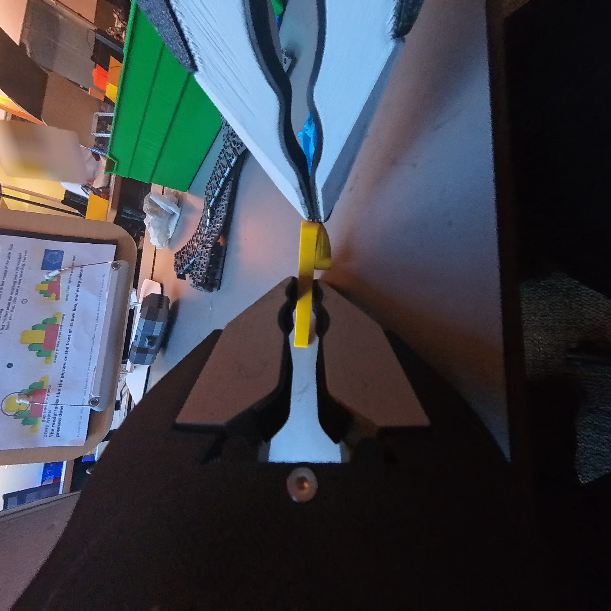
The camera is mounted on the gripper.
Compare the depth of the flat yellow plate at <305, 297> and the grey table at <413, 231>. Which is farther?
[A] the flat yellow plate [B] the grey table
Answer:
A
Which is nearest the camera out of pixel <336, 74> and pixel <7, 606>?
[A] pixel <7, 606> [B] pixel <336, 74>
Answer:
B
The wooden board at <124, 245> — depth?
[A] 0.09 m [B] 0.40 m [C] 0.19 m
Answer:
B
Which is the far one, pixel <528, 26> or pixel <104, 267>?
[A] pixel <104, 267> [B] pixel <528, 26>
Answer:
A
Are the camera and pixel <363, 419> separated by more than 0.09 m?
[A] Yes [B] No
Answer:
B
How far is pixel <523, 243> from me, looking through this camera?
[A] 0.08 m [B] 0.12 m [C] 0.05 m [D] 0.20 m
Answer:
D
Depth to pixel <17, 584>, please.
[A] 0.33 m [B] 0.15 m [C] 0.74 m
Answer:
A
